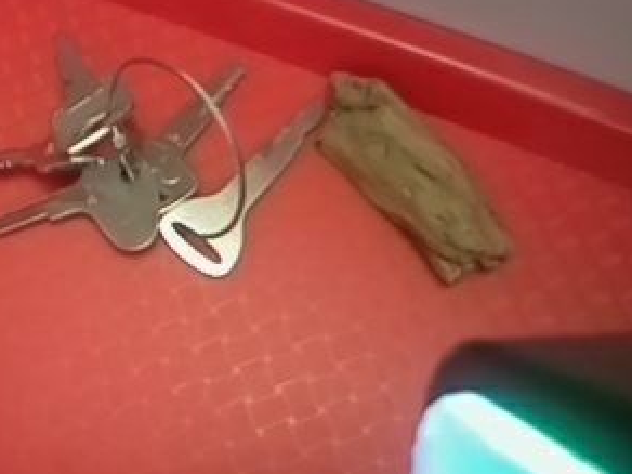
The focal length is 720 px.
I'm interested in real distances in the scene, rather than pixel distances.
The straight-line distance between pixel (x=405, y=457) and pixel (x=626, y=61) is 116 mm.
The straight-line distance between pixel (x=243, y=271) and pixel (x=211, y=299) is 12 mm.
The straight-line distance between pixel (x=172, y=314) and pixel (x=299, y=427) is 43 mm.
